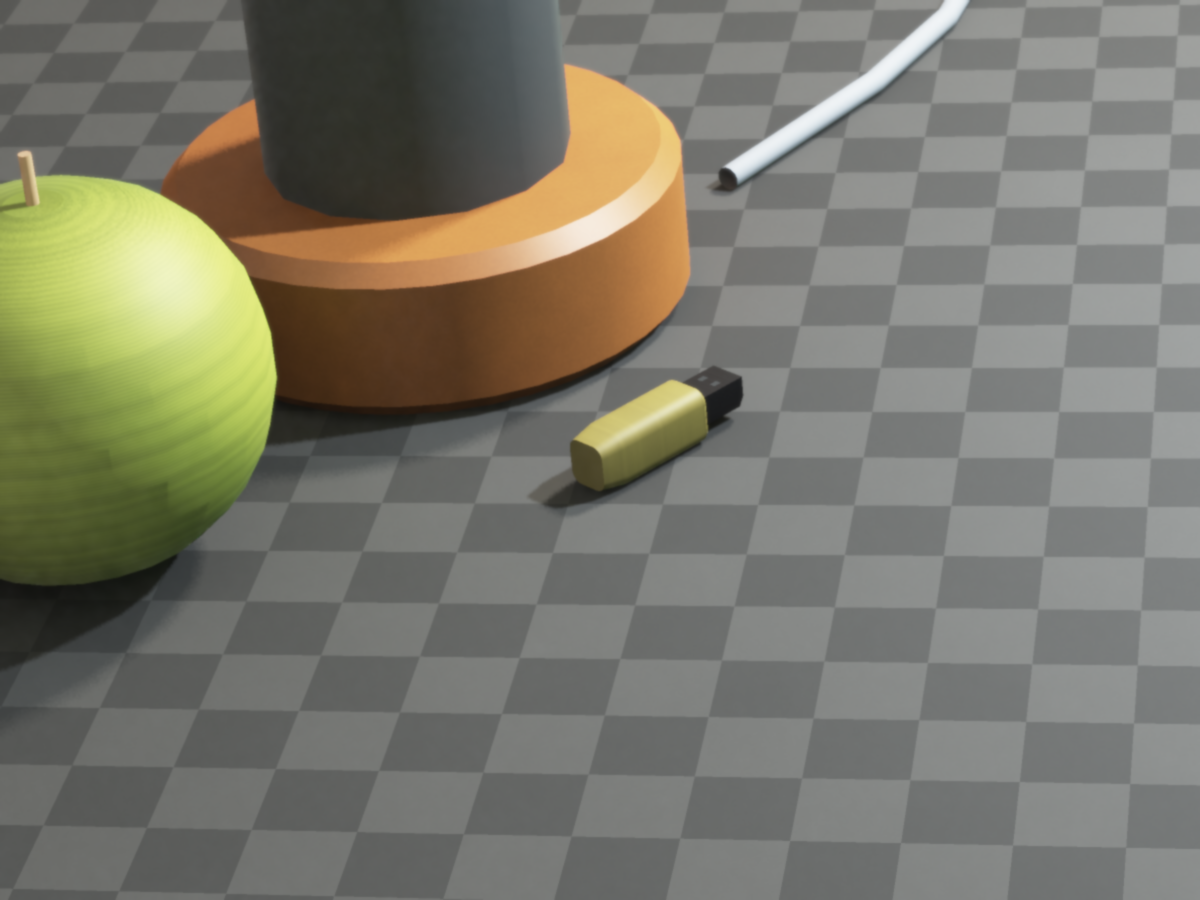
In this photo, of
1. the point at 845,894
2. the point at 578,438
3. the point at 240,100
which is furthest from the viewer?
the point at 240,100

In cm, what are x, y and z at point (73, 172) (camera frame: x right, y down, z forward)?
(-12.5, -6.6, 92.3)

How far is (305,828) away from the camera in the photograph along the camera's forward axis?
67.4 cm

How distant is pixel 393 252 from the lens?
790mm

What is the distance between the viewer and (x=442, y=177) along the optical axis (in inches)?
31.48

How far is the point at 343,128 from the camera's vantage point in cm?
79.6

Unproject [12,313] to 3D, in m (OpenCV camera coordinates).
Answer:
(-0.107, -0.025, 0.710)

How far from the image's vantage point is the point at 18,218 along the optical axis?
725 mm

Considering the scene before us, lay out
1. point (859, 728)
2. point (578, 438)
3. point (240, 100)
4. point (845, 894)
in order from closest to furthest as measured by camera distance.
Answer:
point (845, 894) < point (859, 728) < point (578, 438) < point (240, 100)

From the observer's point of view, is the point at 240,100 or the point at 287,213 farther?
the point at 240,100

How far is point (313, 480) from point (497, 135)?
82mm

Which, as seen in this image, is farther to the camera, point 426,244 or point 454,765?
point 426,244

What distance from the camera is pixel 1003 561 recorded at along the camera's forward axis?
28.85 inches

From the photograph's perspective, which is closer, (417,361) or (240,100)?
(417,361)

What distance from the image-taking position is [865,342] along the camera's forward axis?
0.814 metres

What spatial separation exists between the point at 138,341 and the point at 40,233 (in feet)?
0.095

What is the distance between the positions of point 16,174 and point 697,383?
21.7cm

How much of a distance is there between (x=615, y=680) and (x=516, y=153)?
143 mm

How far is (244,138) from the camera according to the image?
2.775ft

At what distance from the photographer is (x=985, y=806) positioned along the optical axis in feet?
2.176

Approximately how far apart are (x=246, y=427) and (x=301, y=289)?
0.064m

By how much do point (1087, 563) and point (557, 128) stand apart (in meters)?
0.159

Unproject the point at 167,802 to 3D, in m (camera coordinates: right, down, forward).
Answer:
(-0.076, 0.062, 0.685)
